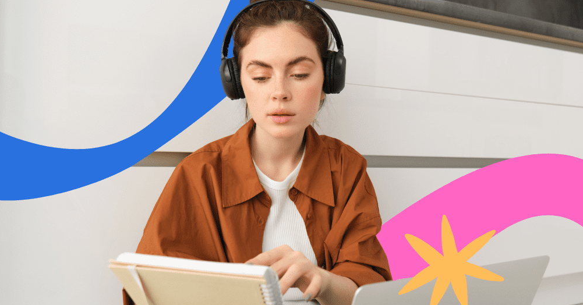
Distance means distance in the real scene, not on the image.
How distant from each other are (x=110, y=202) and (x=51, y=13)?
0.40 meters

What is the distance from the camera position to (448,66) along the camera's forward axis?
1.24 m

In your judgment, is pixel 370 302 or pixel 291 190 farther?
pixel 291 190

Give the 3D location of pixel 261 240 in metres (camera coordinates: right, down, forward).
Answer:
(-0.05, 0.16, 0.76)

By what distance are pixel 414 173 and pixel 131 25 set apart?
82cm

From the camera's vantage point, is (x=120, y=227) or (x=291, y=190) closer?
(x=291, y=190)

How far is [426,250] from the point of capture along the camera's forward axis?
122cm

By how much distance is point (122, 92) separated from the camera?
92 cm

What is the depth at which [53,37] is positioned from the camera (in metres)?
0.87

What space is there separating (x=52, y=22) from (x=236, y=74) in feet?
1.36

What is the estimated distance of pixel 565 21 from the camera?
202 cm

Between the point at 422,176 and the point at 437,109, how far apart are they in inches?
7.9

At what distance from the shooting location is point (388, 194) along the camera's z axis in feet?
3.81

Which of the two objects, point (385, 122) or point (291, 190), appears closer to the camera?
point (291, 190)

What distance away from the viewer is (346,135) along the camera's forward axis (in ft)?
3.70

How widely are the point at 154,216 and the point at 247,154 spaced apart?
0.19 meters

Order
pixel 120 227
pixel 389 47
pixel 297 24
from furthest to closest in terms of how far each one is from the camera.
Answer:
pixel 389 47 > pixel 120 227 > pixel 297 24

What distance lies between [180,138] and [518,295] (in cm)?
73

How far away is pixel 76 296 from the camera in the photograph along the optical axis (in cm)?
90

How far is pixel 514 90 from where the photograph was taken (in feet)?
4.37

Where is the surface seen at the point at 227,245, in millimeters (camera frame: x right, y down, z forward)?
(-111, 163, 740)

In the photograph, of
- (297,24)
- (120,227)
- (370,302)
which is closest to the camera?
(370,302)

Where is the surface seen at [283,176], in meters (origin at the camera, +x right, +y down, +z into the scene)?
(-0.01, 0.05, 0.81)
